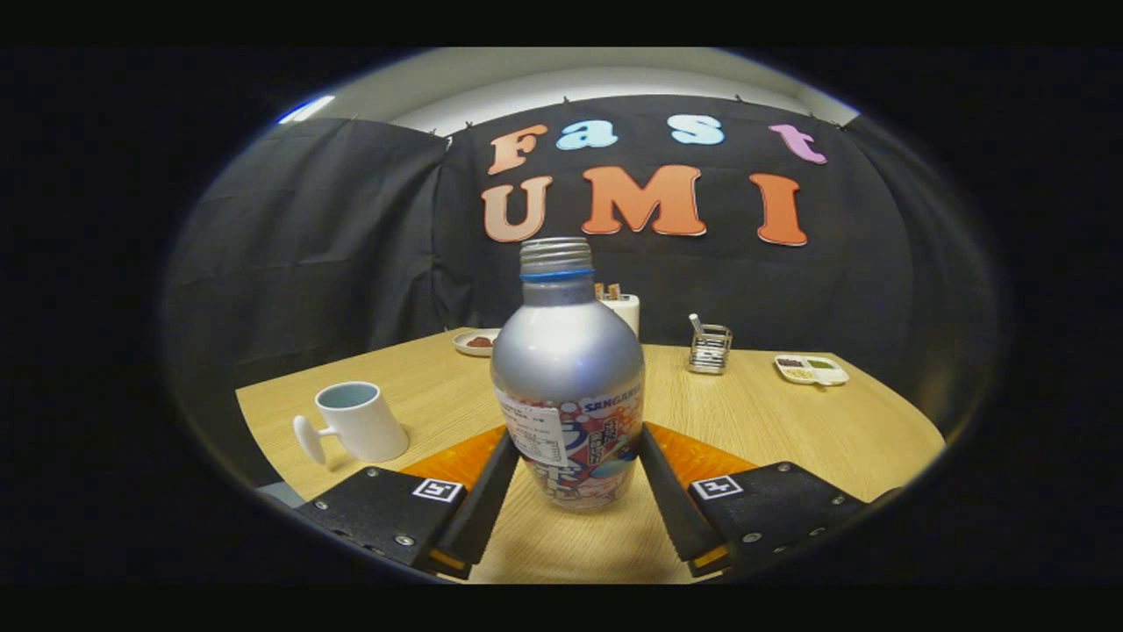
**Question:** To stretch a string straight from the camera to one object, which needs the shorter string, the bottle at 567,354 or the cup?
**Answer:** the bottle

**Question:** Which of the bottle at 567,354 or the cup could the wrist camera touch with a shorter straight move?
**Answer:** the bottle

